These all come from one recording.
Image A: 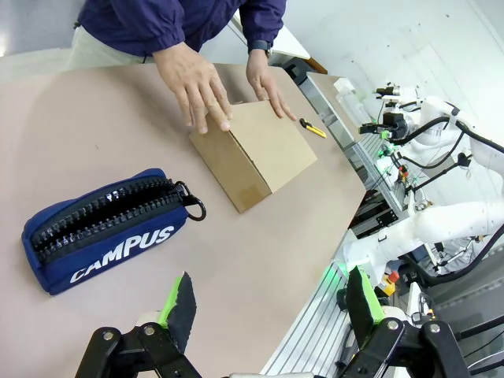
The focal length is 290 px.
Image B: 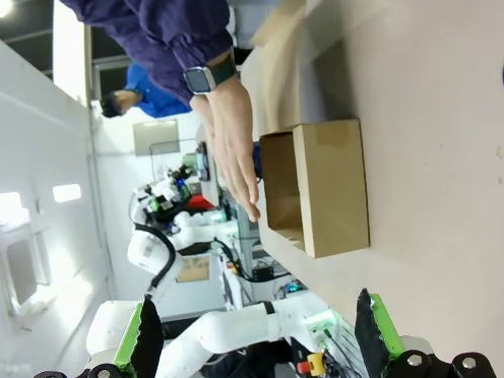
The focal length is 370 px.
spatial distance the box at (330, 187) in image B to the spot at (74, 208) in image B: 488.4 cm
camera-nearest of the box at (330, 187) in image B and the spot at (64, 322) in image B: the box at (330, 187) in image B
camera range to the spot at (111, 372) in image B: 10.0 cm
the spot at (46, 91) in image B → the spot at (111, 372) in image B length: 470.7 cm
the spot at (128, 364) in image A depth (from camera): 9.1 cm
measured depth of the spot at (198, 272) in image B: 359.5 cm
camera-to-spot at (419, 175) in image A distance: 237.8 cm
